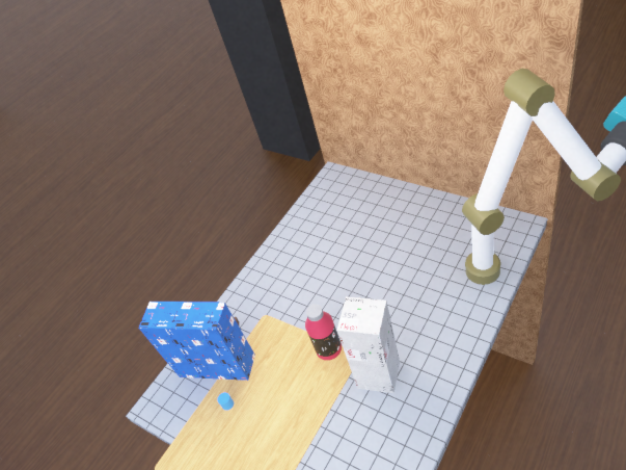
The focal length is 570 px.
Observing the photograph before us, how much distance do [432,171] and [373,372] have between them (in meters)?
0.545

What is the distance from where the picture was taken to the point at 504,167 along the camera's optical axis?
3.210 ft

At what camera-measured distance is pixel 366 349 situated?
96.5 cm

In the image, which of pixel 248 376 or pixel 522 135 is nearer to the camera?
pixel 522 135

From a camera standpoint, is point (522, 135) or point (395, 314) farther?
point (395, 314)

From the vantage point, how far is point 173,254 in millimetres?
2404

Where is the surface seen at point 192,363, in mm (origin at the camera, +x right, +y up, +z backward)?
(-234, -251, -1137)

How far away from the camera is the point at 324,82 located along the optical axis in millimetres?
1334

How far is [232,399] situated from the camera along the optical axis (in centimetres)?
112.2

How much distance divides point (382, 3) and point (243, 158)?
169.9 centimetres

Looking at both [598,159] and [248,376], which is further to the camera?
[248,376]

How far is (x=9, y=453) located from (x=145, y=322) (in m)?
1.260

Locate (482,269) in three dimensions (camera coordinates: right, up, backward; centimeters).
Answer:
(34.8, -7.2, -116.4)

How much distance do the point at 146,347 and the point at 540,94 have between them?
168.4 cm

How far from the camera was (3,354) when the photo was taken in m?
2.249

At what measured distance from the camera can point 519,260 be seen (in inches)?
47.25

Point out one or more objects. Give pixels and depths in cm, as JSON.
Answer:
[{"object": "bottle", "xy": [322, 333], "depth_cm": 107.4}, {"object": "box", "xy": [198, 339], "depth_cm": 105.6}]

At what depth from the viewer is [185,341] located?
1.071m
